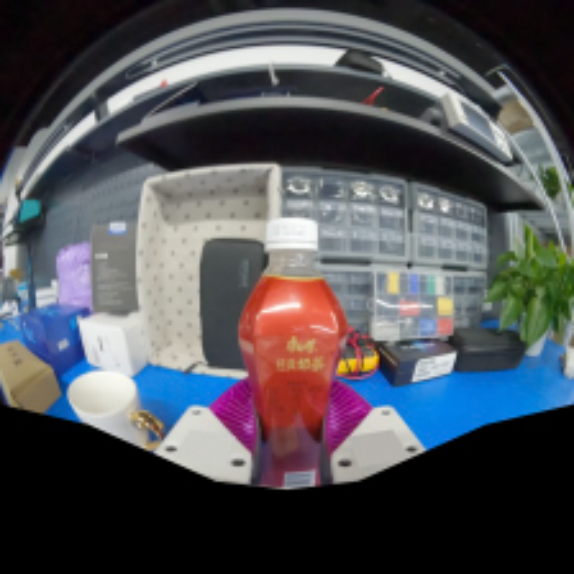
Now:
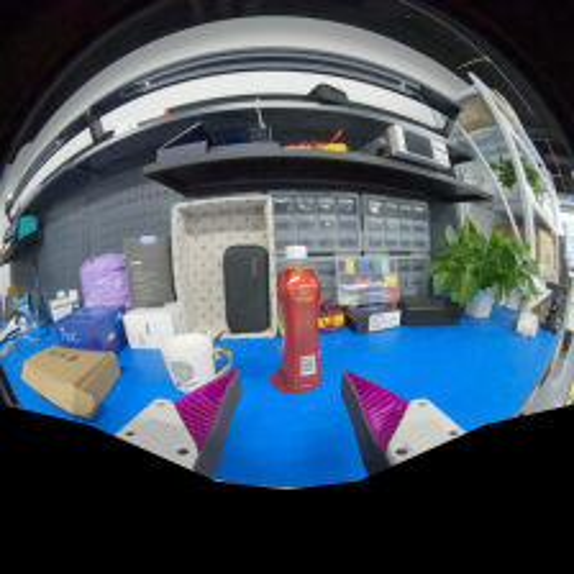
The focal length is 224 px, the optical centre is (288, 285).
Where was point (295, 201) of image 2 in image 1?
[319, 182]
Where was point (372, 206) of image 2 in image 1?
[423, 199]
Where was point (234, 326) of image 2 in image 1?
[211, 358]
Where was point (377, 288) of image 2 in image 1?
[428, 316]
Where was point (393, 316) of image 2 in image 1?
[446, 360]
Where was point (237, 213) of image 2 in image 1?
[232, 194]
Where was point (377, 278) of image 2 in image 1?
[429, 301]
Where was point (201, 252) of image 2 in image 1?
[180, 247]
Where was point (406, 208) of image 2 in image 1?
[463, 208]
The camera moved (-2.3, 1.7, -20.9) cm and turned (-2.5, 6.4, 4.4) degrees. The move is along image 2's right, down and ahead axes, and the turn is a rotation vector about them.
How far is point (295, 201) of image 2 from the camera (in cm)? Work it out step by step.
In image 1: (319, 182)
Lens distortion: too large to triangulate
Depth ≈ 60.7 cm
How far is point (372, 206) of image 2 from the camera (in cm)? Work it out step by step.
In image 1: (423, 199)
Lens distortion: too large to triangulate
Depth ≈ 63.5 cm
